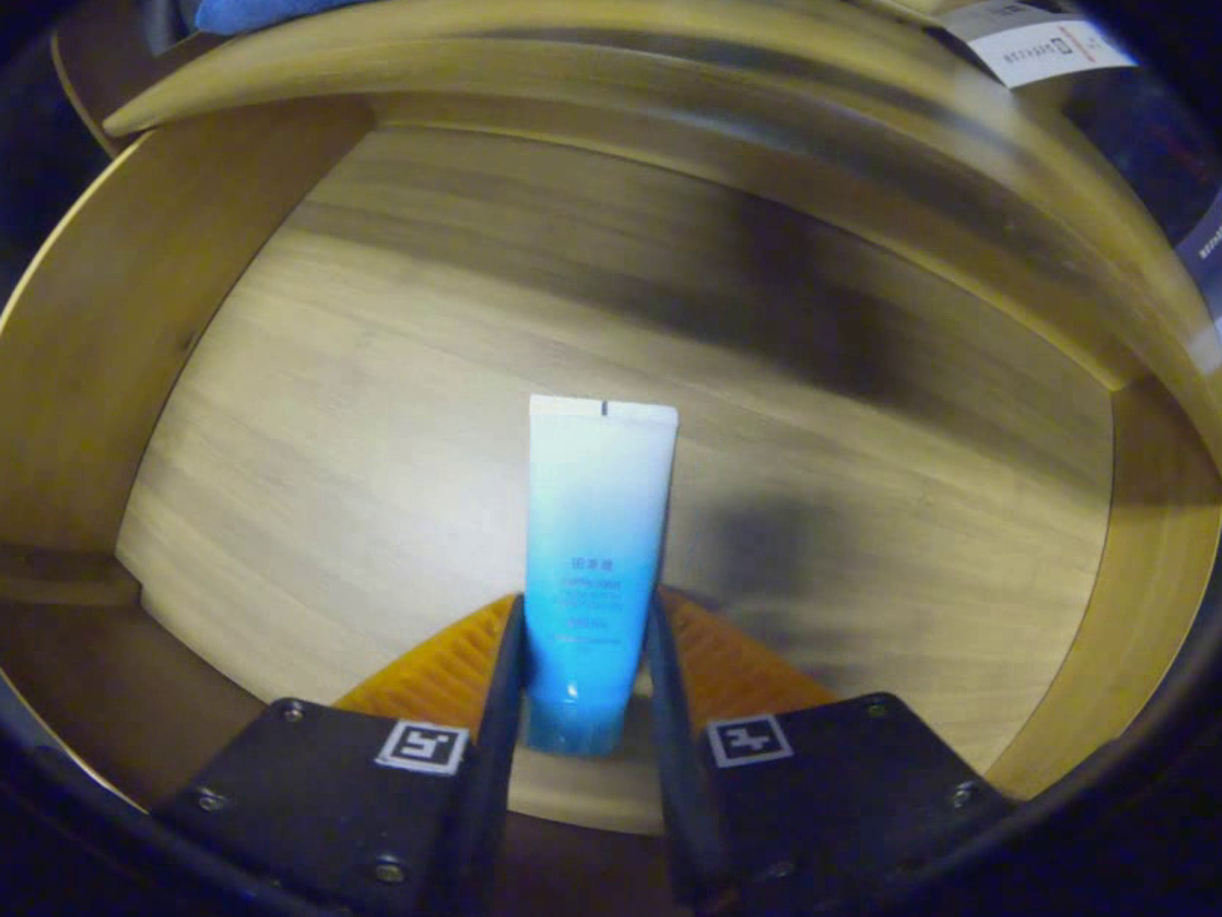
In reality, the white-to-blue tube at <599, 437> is 3.5 centimeters wide.
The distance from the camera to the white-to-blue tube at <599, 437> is 12.0 centimeters.
